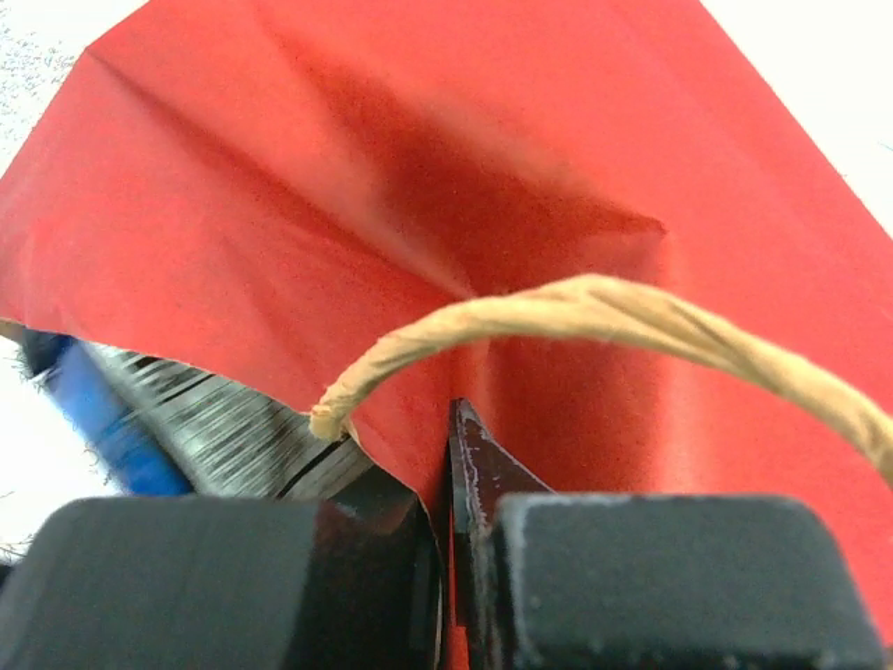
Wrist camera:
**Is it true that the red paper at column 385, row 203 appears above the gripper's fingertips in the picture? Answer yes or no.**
Yes.

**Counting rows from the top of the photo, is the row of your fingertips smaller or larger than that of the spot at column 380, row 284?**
Larger.

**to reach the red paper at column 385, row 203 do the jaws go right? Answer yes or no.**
No.

